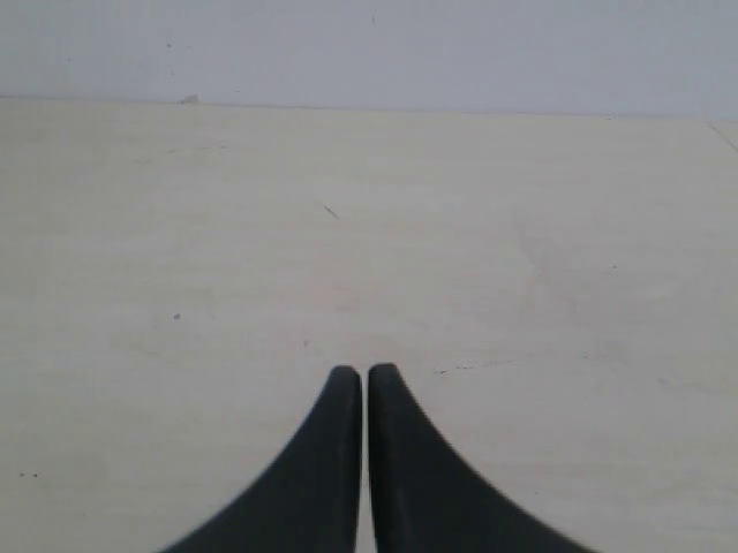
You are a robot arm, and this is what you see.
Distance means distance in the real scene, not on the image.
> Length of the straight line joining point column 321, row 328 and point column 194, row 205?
about 0.191m
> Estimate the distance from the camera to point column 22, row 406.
about 0.319m
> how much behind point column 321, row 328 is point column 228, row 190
about 0.139m
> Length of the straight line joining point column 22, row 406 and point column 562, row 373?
about 0.312m
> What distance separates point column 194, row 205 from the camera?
about 0.492m
